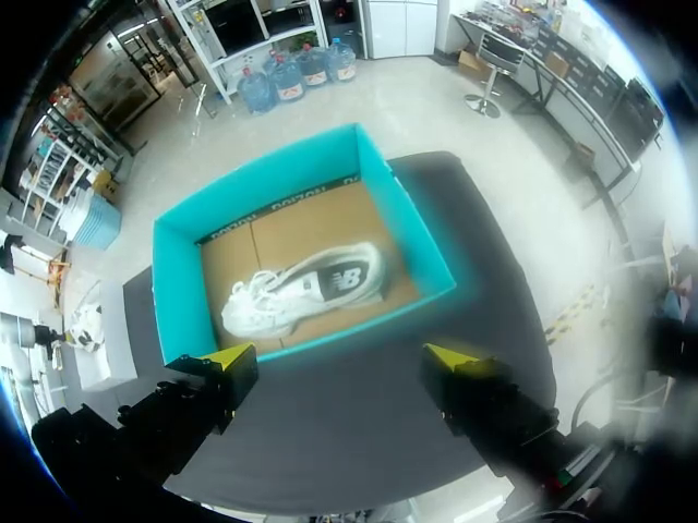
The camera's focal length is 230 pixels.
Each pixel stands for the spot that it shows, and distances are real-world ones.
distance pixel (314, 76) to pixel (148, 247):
7 ft
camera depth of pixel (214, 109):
6 ft
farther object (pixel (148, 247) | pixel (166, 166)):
pixel (166, 166)
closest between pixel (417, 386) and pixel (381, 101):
pixel (417, 386)
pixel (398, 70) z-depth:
6 ft
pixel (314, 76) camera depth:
5 ft
